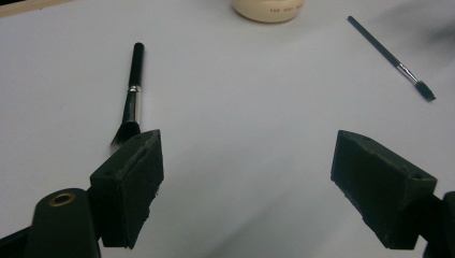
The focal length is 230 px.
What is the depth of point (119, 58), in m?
0.26
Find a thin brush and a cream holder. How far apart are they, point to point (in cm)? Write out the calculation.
Thin brush: pixel (422, 88), depth ~ 24.0 cm
Cream holder: pixel (266, 11), depth ~ 29.5 cm
Difference in the image plane ~ 18.7 cm
Depth difference = 29.5 - 24.0 = 5.5 cm
Straight-line distance = sqrt(difference in the image plane**2 + depth difference**2) = sqrt(18.7**2 + 5.5**2) = 19.5 cm
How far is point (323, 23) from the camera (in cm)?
32.2
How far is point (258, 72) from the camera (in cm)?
25.2
